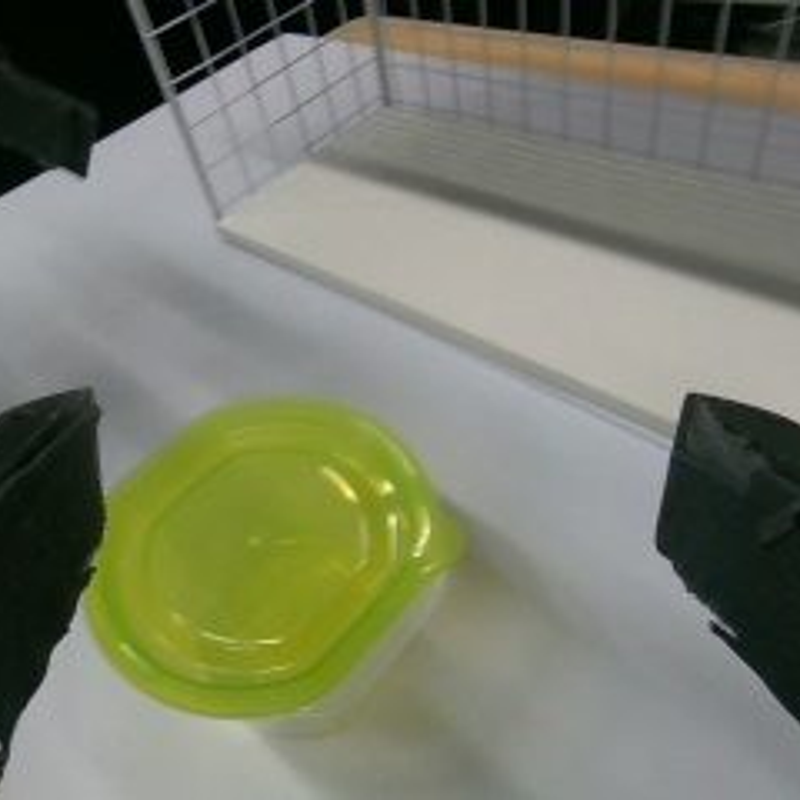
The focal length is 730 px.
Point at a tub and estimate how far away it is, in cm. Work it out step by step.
Location: (271, 551)
Opposite edges: (141, 688), (376, 424)
Apparent size = √((376 − 141)² + (688 − 424)²) = 353 px
True size ≈ 10.0 cm
Depth = focal length × true size / apparent size = 730 × 10.0 / 353 = 20.7 cm
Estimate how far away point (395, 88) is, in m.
0.487
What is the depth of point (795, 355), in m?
0.266
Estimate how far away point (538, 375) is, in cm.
30.0
